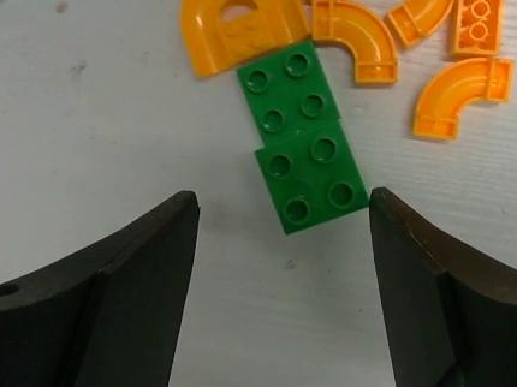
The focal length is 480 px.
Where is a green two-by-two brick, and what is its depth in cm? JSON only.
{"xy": [314, 182], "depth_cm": 17.7}
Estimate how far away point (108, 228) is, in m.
0.203
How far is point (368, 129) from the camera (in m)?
0.187
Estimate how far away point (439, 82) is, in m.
0.177
